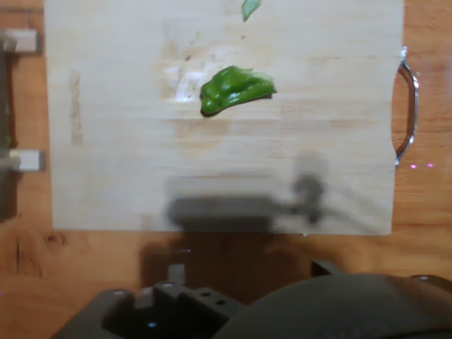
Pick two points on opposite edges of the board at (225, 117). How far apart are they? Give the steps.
True size ≈ 32.3 cm
Endpoints: (50, 117), (390, 117)
Apparent size = 390 - 50 = 340 px
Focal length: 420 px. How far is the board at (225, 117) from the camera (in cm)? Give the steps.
Distance from the camera = focal length × true size / apparent size = 420 × 32.3 / 340 = 39.9 cm
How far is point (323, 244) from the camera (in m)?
0.426
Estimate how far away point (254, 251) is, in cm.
42.8
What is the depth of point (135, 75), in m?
0.403
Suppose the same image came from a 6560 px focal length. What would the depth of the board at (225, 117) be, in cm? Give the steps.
Distance from the camera = focal length × true size / apparent size = 6560 × 32.3 / 340 = 623.2 cm
